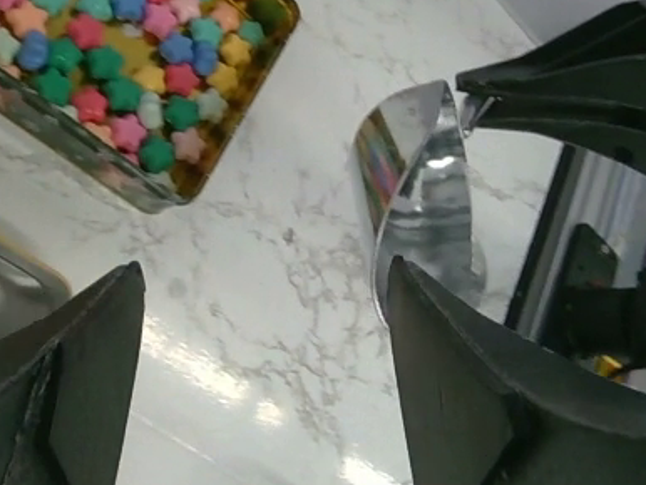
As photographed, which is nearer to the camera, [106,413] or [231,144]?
[106,413]

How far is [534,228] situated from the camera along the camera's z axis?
65.6 cm

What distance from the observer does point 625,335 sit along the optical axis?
1.963 feet

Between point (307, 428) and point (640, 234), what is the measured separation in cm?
48.6

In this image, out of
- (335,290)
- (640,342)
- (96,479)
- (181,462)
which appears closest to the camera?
(96,479)

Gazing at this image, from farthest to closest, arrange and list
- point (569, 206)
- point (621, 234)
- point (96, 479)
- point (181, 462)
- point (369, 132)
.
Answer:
point (621, 234) → point (569, 206) → point (181, 462) → point (369, 132) → point (96, 479)

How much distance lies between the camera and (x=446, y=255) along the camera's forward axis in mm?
222

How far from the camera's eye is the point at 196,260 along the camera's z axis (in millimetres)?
435

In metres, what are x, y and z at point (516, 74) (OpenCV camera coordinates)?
(0.079, -0.070, 0.273)

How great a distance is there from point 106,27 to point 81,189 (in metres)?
0.11

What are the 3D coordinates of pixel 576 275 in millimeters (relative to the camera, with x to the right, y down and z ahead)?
(248, 31, 669)

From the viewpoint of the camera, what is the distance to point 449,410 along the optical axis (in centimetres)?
9.8

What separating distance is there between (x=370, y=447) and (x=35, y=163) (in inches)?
12.37

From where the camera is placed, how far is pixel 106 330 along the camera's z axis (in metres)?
0.11

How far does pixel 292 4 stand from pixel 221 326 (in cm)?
22.4

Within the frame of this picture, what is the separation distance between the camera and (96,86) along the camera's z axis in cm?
39.3

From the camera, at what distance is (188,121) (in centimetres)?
41.9

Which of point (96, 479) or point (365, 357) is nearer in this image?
point (96, 479)

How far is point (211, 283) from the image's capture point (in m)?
0.44

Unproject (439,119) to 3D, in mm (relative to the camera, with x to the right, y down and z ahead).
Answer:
(37, -39, 209)

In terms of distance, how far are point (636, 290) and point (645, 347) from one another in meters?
0.05

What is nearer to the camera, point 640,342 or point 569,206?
point 640,342

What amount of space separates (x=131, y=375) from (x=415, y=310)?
5.8 cm
